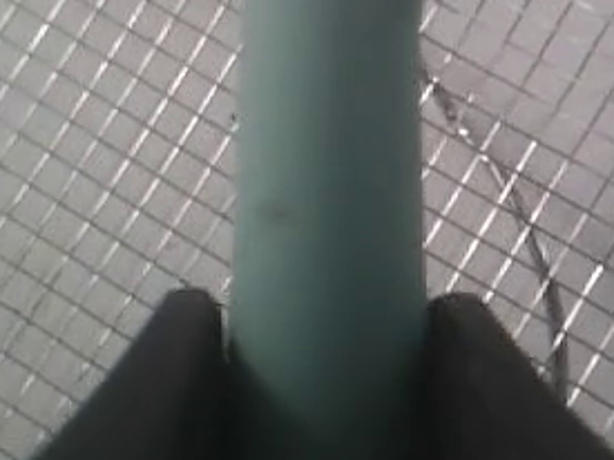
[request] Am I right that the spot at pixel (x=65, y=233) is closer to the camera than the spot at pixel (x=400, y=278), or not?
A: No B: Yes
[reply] A
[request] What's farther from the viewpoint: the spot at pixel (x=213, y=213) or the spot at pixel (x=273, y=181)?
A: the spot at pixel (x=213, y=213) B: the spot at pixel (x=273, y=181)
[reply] A
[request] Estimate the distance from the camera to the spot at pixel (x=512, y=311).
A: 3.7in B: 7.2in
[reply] B
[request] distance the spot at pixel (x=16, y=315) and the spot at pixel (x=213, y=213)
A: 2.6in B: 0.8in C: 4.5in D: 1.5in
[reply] D
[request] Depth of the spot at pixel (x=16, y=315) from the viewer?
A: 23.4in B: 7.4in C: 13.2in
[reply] B
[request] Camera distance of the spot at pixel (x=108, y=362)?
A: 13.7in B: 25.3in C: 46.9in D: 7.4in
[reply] D
